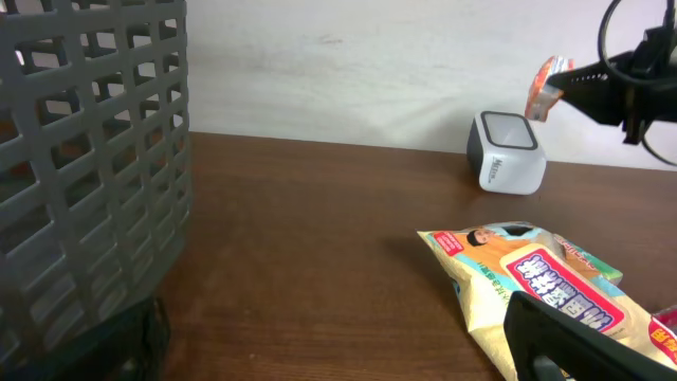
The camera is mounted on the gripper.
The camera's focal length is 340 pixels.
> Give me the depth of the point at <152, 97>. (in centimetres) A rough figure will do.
Maybe 25 centimetres.
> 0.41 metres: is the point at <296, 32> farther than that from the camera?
yes
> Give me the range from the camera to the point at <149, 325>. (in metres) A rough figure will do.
Close to 0.09 metres.
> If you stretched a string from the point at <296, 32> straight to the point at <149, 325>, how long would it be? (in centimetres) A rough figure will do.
Around 54 centimetres.
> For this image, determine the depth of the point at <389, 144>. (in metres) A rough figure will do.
Roughly 0.63 metres.
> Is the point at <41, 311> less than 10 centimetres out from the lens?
no
